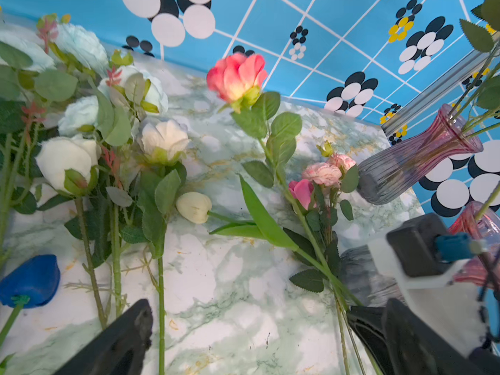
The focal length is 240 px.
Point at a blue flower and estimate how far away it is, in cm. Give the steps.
Pixel: (30, 280)
Edge pixels: (23, 263), (34, 307)
Apparent span = sqrt((34 - 23)**2 + (307 - 263)**2) = 45 px
Physical span ~ 3.8 cm
Distance from the camera = focal length * physical span / apparent span = 240 * 3.8 / 45 = 20.3 cm
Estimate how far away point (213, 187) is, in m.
0.367
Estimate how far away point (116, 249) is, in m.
0.250
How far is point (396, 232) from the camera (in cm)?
16.4
